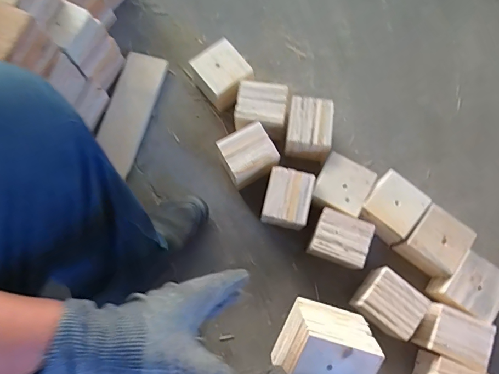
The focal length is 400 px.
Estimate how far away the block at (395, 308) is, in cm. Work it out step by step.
Edges: (363, 281), (419, 324)
Real size ≈ 12.6 cm
Size in the image = √((419 - 363)² + (324 - 281)²) = 71 px
Distance from the camera = focal length · real size / size in the image = 400 · 12.6 / 71 = 71.0 cm
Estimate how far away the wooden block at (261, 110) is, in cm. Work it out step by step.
Edges: (280, 84), (273, 140)
Real size ≈ 11.3 cm
Size in the image = √((280 - 273)² + (140 - 84)²) = 56 px
Distance from the camera = focal length · real size / size in the image = 400 · 11.3 / 56 = 80.7 cm
